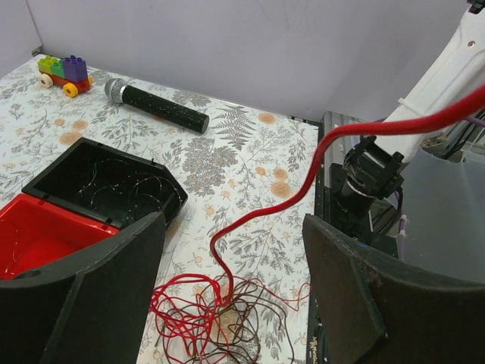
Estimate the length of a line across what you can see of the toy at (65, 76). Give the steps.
Real span ≈ 10.2 cm
Opposite edges: (40, 77), (90, 76)
Span in the image = √((90 - 40)² + (77 - 76)²) = 50 px
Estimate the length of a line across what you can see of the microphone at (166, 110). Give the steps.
Real span ≈ 22.8 cm
Opposite edges: (105, 85), (206, 127)
Span in the image = √((206 - 105)² + (127 - 85)²) = 109 px
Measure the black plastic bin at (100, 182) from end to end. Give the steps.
Real span ≈ 18.7 cm
Opposite edges: (51, 164), (179, 210)
Span in the image = √((179 - 51)² + (210 - 164)²) = 136 px
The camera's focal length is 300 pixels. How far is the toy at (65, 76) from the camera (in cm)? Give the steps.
Depth = focal length · real span / span in the image = 300 · 10.2 / 50 = 61.2 cm
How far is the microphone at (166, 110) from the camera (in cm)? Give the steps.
Depth = focal length · real span / span in the image = 300 · 22.8 / 109 = 62.8 cm
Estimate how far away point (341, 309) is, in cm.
9.6
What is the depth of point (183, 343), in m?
0.359
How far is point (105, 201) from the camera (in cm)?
46.6
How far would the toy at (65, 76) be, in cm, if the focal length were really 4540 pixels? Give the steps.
Depth = focal length · real span / span in the image = 4540 · 10.2 / 50 = 926.2 cm
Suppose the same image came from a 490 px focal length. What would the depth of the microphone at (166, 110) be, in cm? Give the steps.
Depth = focal length · real span / span in the image = 490 · 22.8 / 109 = 102.5 cm
